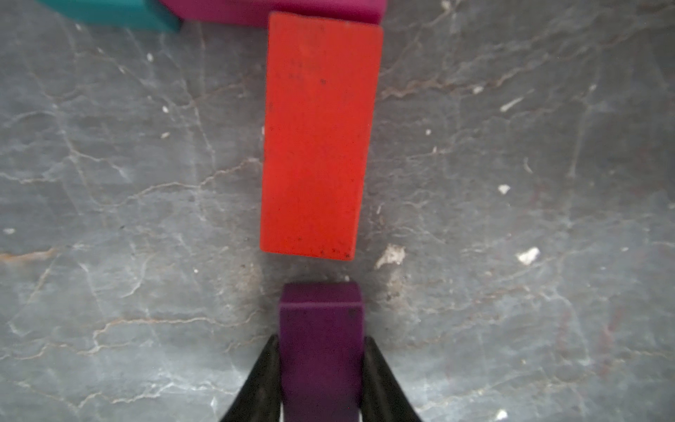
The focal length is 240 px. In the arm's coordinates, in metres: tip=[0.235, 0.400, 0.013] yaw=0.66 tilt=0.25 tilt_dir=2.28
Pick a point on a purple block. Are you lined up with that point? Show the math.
Purple block: at (321, 346)
Going straight down, the gripper lands at: (328, 346)
Offset right in the picture ≈ -0.002 m
Offset up in the picture ≈ 0.012 m
Picture right, in the arm's axes = (cos(yaw), sin(yaw)) = (cos(0.66), sin(0.66)) = (0.790, 0.613)
Picture up, in the arm's axes = (-sin(yaw), cos(yaw)) = (-0.613, 0.790)
Move = offset right * picture right + offset up * picture up = -0.002 * (0.790, 0.613) + 0.012 * (-0.613, 0.790) = (-0.009, 0.008) m
Target = tip + move = (0.235, 0.400) + (-0.009, 0.008) = (0.226, 0.408) m
Distance to move = sqrt((-0.009)^2 + 0.008^2) = 0.012 m
Lined up (within 0.02 m)? 0.012 < 0.02, so yes
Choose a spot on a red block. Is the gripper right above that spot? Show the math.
Red block: at (317, 134)
Going straight down, the gripper lands at: (328, 346)
Offset right in the picture ≈ -0.004 m
Offset up in the picture ≈ 0.075 m
Picture right, in the arm's axes = (cos(yaw), sin(yaw)) = (cos(0.66), sin(0.66)) = (0.790, 0.613)
Picture up, in the arm's axes = (-sin(yaw), cos(yaw)) = (-0.613, 0.790)
Move = offset right * picture right + offset up * picture up = -0.004 * (0.790, 0.613) + 0.075 * (-0.613, 0.790) = (-0.049, 0.057) m
Target = tip + move = (0.235, 0.400) + (-0.049, 0.057) = (0.186, 0.457) m
Distance to move = sqrt((-0.049)^2 + 0.057^2) = 0.075 m
Lined up (within 0.02 m)? 0.075 >= 0.02, so no
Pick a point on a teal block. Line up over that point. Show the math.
Teal block: at (109, 14)
Going straight down, the gripper lands at: (328, 346)
Offset right in the picture ≈ -0.062 m
Offset up in the picture ≈ 0.105 m
Picture right, in the arm's axes = (cos(yaw), sin(yaw)) = (cos(0.66), sin(0.66)) = (0.790, 0.613)
Picture up, in the arm's axes = (-sin(yaw), cos(yaw)) = (-0.613, 0.790)
Move = offset right * picture right + offset up * picture up = -0.062 * (0.790, 0.613) + 0.105 * (-0.613, 0.790) = (-0.113, 0.045) m
Target = tip + move = (0.235, 0.400) + (-0.113, 0.045) = (0.122, 0.445) m
Distance to move = sqrt((-0.113)^2 + 0.045^2) = 0.122 m
Lined up before moving (within 0.02 m)? 0.122 >= 0.02, so no
